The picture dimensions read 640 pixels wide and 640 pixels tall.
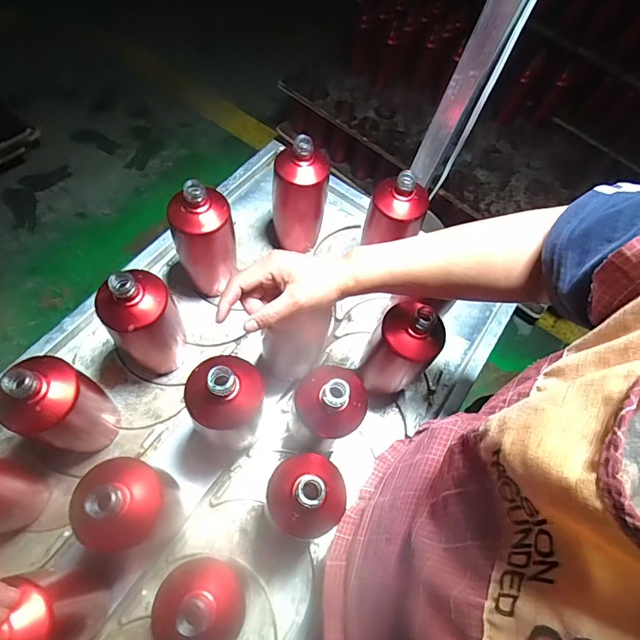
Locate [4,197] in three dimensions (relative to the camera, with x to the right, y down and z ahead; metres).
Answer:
(-1.078, -0.417, 1.488)

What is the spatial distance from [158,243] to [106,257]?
33.89 inches

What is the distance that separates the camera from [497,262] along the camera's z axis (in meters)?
0.41

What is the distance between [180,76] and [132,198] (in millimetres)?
532

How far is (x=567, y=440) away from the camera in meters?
0.19

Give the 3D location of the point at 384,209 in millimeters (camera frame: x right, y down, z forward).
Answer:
(89, -152, 602)

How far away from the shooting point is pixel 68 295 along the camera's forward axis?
4.556ft

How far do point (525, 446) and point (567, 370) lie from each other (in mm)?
81

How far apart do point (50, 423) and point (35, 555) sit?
0.660 ft

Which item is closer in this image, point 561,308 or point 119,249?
point 561,308

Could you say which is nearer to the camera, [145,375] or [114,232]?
[145,375]

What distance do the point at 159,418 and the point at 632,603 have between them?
1.817 ft

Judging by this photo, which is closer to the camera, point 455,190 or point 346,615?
point 346,615

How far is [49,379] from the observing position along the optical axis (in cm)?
44.0

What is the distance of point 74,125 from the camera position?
1.75 meters

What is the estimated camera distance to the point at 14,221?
4.839 ft

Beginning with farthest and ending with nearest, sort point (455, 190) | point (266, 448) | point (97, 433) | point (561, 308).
point (455, 190)
point (266, 448)
point (97, 433)
point (561, 308)

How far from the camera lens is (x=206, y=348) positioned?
0.65 metres

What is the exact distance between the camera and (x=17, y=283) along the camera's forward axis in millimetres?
1381

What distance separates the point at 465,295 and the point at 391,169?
1.18m

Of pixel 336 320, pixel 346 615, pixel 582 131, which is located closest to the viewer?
pixel 346 615

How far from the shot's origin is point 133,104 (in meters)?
1.75

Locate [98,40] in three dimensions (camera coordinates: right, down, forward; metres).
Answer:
(-0.804, -1.014, 1.582)
